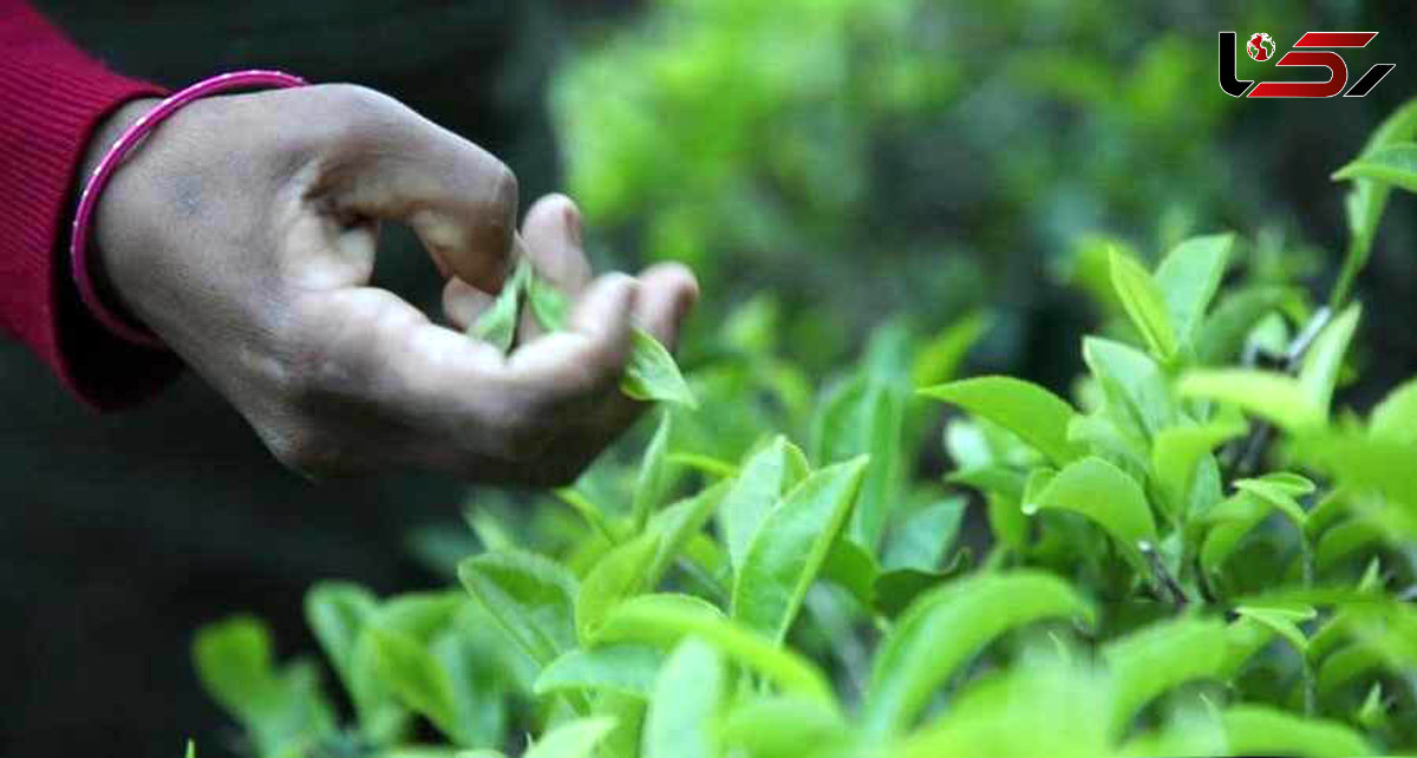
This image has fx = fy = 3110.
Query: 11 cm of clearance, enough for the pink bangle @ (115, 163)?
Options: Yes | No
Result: Yes
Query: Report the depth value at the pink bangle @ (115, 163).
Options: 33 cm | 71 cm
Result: 71 cm
